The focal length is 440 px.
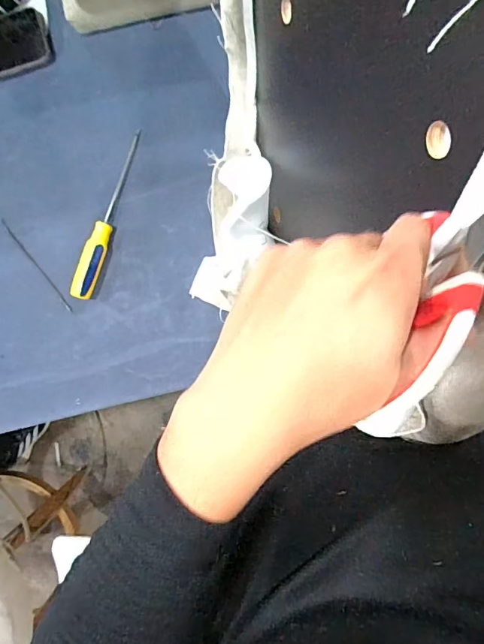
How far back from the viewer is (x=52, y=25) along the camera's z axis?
0.625m

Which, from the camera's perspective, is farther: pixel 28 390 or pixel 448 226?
pixel 28 390

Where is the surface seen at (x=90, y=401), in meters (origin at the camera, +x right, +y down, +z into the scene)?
(-0.223, 0.117, 0.651)

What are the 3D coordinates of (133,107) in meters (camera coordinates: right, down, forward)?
(-0.157, -0.311, 0.641)

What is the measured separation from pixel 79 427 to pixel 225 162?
1214 millimetres

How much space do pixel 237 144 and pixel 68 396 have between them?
0.438m

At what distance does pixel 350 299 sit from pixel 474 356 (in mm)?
124

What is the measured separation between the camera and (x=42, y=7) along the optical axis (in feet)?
2.058

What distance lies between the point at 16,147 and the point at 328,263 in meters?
0.631

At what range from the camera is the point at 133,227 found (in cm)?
64.4

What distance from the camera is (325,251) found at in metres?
0.199

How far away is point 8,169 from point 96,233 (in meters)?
0.172

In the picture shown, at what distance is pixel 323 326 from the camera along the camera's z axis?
0.640 feet

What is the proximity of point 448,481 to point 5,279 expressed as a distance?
629 millimetres

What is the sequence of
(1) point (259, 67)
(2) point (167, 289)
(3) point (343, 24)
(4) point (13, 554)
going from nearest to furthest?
(3) point (343, 24), (1) point (259, 67), (2) point (167, 289), (4) point (13, 554)

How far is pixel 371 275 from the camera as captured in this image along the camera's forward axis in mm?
188

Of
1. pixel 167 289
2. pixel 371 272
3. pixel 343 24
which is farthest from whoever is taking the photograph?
pixel 167 289

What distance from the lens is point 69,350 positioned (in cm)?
65.5

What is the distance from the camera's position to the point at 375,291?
0.188m

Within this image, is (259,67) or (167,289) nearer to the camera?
(259,67)

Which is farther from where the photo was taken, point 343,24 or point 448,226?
point 343,24

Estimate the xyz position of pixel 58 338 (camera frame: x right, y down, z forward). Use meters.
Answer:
(-0.273, 0.025, 0.657)

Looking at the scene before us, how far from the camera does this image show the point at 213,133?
63.0cm
